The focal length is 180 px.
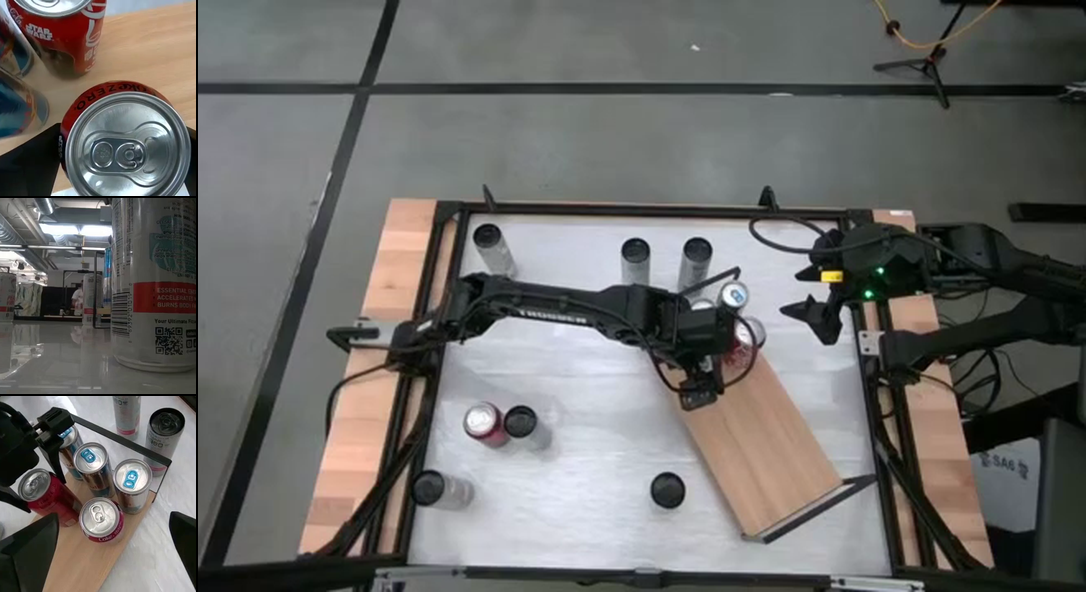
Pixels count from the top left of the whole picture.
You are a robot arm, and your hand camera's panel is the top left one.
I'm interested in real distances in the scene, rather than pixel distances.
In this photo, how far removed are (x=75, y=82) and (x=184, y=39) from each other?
0.15m

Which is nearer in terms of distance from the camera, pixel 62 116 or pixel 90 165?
pixel 90 165

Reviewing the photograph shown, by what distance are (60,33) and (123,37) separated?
0.456 ft

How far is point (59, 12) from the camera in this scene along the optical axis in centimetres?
9.8

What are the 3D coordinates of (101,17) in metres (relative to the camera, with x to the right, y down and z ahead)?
(0.002, -0.052, 0.114)

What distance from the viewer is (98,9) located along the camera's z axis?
0.347 feet

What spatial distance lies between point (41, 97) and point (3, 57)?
5.2cm

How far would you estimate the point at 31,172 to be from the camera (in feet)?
0.21

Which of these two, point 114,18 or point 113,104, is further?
point 114,18

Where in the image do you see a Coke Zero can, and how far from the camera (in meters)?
[124, 147], 0.078 meters

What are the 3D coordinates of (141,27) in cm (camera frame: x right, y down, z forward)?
(5.7, -9.2, 23.2)

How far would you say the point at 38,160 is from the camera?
71 mm

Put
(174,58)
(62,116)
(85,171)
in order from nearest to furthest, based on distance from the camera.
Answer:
(85,171) < (62,116) < (174,58)

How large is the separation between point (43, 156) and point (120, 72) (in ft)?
0.54

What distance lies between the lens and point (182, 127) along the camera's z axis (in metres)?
0.08

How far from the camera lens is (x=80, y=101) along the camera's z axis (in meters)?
0.09

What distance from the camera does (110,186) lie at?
0.08 metres

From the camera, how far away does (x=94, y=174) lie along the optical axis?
0.254 ft
